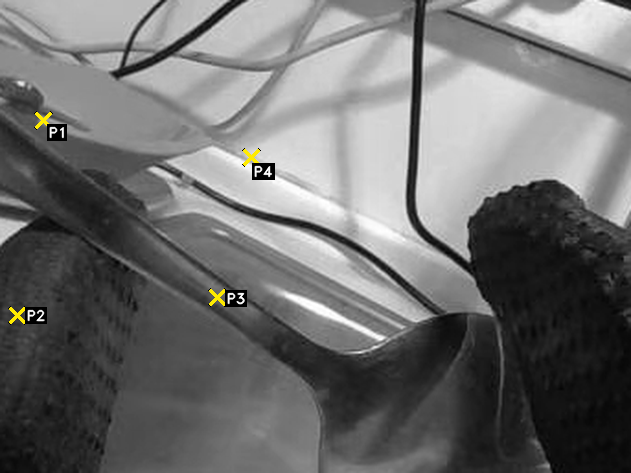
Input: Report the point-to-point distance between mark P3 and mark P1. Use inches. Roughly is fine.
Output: around 11 in
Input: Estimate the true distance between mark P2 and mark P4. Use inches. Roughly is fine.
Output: around 21 in
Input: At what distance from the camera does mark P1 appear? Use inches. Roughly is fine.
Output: around 14 in
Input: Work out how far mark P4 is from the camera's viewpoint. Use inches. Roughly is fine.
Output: around 23 in
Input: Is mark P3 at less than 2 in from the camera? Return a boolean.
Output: false
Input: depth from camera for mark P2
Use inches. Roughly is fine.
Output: around 3 in
